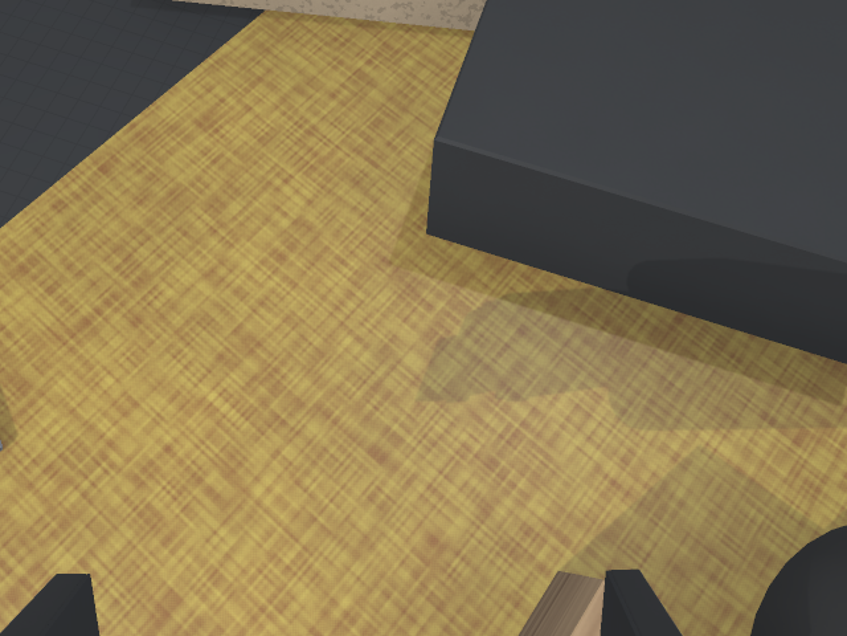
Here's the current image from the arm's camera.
The box at (661, 155) — how much sideways and how much up or down to line up in inches? -> 2.8in right / 2.8in up
From the jaws, how far left or right is pixel (720, 529) in inches? -> 3.8in right
Compute the up-down displacement of pixel (99, 354) from the gripper's pointing axis in the gripper's frame. Use inches. -> 0.6in up
How far forward of the tool tip is the box at (661, 155), along the tool axis in inches? -> 2.8in
Measure the gap from the fingertips to pixel (352, 600). Use inches. -> 2.8in
